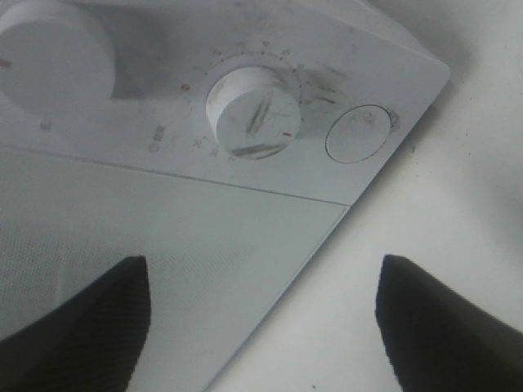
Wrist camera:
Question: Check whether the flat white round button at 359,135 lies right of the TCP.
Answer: yep

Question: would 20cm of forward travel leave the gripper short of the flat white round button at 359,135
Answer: nope

